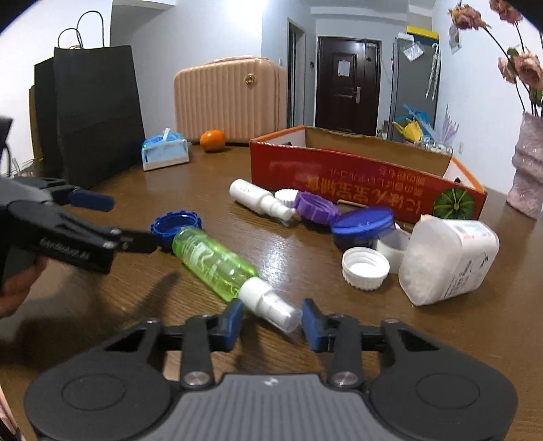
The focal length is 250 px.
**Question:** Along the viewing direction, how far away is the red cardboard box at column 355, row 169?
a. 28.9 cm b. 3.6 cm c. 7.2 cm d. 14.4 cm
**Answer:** a.

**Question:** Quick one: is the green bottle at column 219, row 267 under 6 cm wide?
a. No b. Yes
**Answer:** b.

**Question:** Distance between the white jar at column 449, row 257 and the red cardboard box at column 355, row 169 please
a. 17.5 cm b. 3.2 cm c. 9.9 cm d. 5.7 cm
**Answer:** a.

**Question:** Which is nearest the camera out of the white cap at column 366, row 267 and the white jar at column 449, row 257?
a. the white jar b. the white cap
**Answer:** a.

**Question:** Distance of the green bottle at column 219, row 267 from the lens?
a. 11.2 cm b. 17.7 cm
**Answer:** b.

